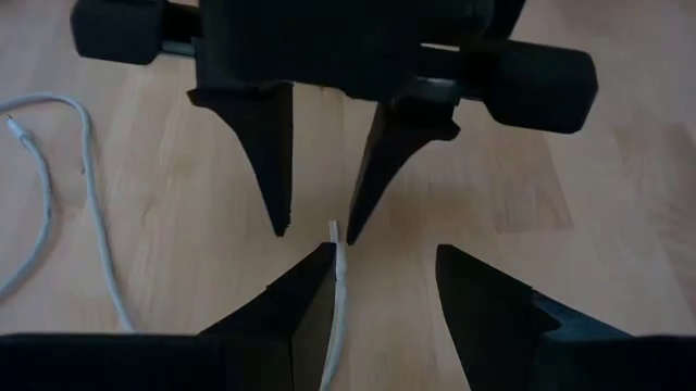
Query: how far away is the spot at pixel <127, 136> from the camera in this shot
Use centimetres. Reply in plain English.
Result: The distance between the lens and the spot at pixel <127, 136> is 25.2 cm.
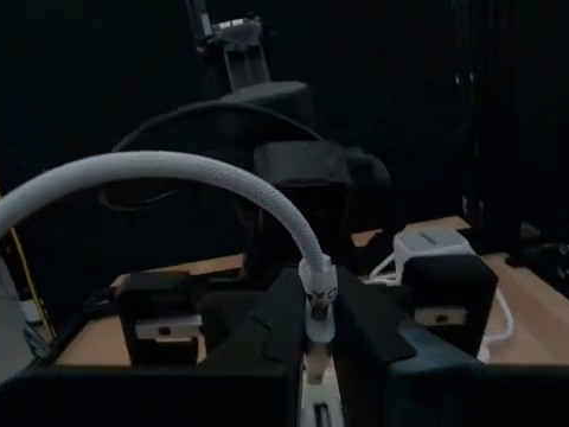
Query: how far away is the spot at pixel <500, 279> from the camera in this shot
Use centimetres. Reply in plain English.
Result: The distance between the lens and the spot at pixel <500, 279> is 55.6 cm.
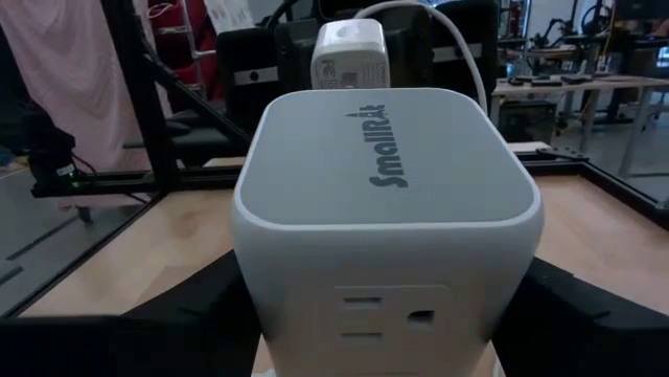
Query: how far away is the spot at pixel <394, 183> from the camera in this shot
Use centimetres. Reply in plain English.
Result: The distance between the lens and the spot at pixel <394, 183> is 7.0 cm.
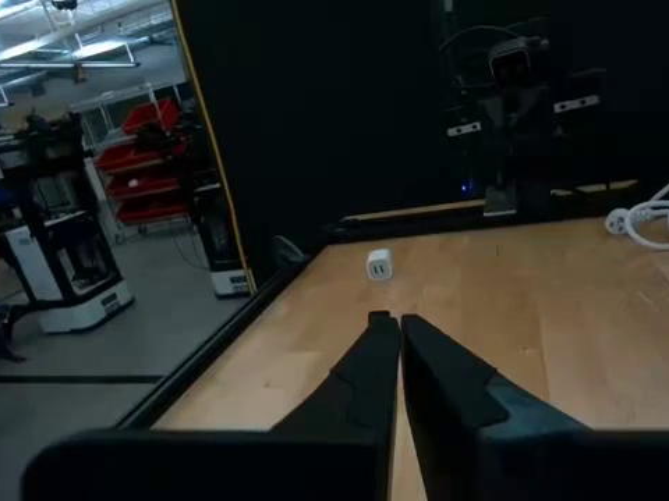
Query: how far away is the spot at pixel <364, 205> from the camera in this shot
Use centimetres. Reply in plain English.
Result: The distance between the lens and the spot at pixel <364, 205> is 138.0 cm.
